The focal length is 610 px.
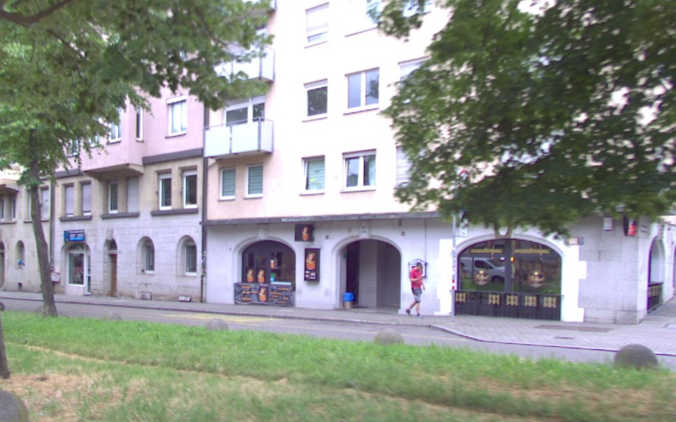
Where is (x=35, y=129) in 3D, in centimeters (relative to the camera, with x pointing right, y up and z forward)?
(-729, 192, 1424)

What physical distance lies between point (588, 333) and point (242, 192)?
1468 cm

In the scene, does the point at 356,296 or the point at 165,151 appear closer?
the point at 356,296

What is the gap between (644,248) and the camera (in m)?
16.9

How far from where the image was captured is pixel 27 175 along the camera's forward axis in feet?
120

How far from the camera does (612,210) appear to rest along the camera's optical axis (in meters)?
5.47

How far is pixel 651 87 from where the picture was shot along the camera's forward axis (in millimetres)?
5186

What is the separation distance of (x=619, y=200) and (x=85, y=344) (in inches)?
305

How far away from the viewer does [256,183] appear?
25.0 m

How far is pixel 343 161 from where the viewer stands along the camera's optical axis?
2234cm

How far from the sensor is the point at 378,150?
2142 centimetres

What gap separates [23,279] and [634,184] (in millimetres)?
38590

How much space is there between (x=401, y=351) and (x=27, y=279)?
34688mm

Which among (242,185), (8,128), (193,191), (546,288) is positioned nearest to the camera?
(8,128)

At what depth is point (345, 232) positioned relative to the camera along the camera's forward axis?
2194cm

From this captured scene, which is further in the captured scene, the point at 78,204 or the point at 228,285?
the point at 78,204

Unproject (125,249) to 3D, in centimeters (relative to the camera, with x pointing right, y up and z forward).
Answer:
(-1070, -183, 2976)

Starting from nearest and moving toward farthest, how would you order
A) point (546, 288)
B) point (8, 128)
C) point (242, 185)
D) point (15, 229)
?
1. point (8, 128)
2. point (546, 288)
3. point (242, 185)
4. point (15, 229)

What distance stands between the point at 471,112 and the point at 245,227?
19.2 metres

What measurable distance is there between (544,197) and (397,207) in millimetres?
15366

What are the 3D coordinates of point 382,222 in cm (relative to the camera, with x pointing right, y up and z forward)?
(146, -40, 2107)

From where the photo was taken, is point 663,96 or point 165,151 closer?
point 663,96

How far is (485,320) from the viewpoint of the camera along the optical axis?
57.4 ft
